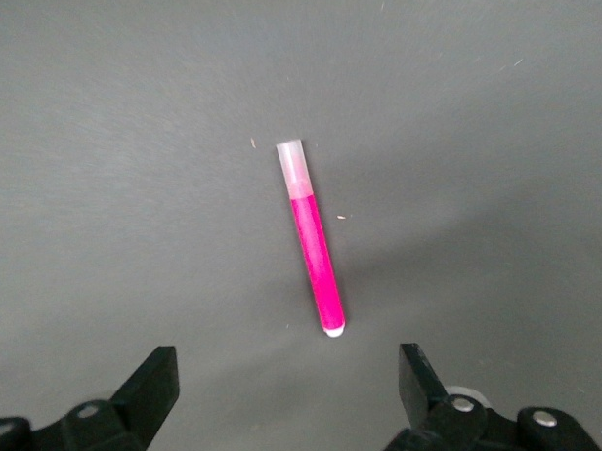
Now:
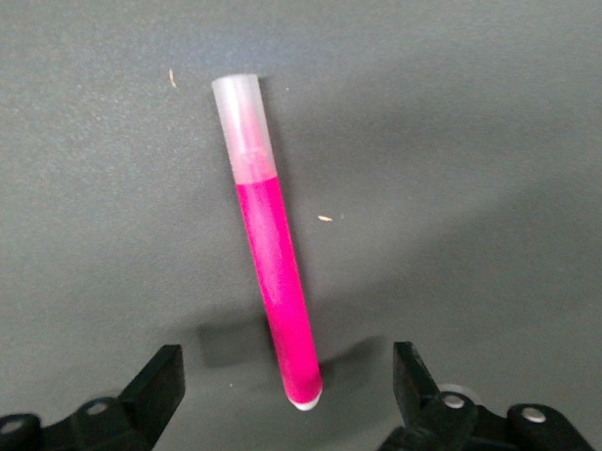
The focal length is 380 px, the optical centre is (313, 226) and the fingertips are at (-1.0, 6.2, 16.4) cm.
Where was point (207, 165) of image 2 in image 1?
[272, 190]
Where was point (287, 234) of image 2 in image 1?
[321, 227]
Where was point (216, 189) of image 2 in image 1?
[278, 203]
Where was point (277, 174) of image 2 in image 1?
[313, 192]
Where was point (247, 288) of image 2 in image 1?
[297, 261]
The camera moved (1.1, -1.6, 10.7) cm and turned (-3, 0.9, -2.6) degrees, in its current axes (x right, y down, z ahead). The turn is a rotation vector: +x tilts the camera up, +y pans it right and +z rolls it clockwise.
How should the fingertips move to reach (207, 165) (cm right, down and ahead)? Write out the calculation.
In image 1: (272, 190)
Lens distortion: small
Corrected for the turn = (272, 190) rotated by (3, -0.9, 2.6) degrees = (268, 168)
Parallax in x = 268 - 207 = 61 px
Pixels from centre = 268 - 313 = -45 px
Depth = (focal length * move right - pixels from centre * move ahead) / parallax = (380 * 1.1 - (-45) * 10.7) / 61 = (418 - (-481.5)) / 61 = 899.5 / 61 = 14.7 cm
Right of the camera = (x - centre x) * depth / focal length = (207 - 313) * 14.7 / 380 = -4.1 cm
Down from the camera = (y - centre y) * depth / focal length = (165 - 226) * 14.7 / 380 = -2.4 cm
Offset = (right, down, depth) - fingertips = (-4.1, -2.4, 14.7) - (-1.0, 6.2, 16.4) = (-3.1, -8.6, -1.7) cm
Between the fingers? no
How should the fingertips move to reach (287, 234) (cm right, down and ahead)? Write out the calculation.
In image 1: (321, 227)
Lens distortion: small
Corrected for the turn = (321, 227) rotated by (3, -0.9, 2.6) degrees = (315, 207)
Parallax in x = 315 - 287 = 28 px
Pixels from centre = 315 - 313 = 2 px
Depth = (focal length * move right - pixels from centre * move ahead) / parallax = (380 * 1.1 - 2 * 10.7) / 28 = (418 - 21.4) / 28 = 396.6 / 28 = 14.2 cm
Right of the camera = (x - centre x) * depth / focal length = (287 - 313) * 14.2 / 380 = -1.0 cm
Down from the camera = (y - centre y) * depth / focal length = (234 - 226) * 14.2 / 380 = 0.3 cm
Offset = (right, down, depth) - fingertips = (-1.0, 0.3, 14.2) - (-1.0, 6.2, 16.4) = (0.0, -5.9, -2.2) cm
Between the fingers? no
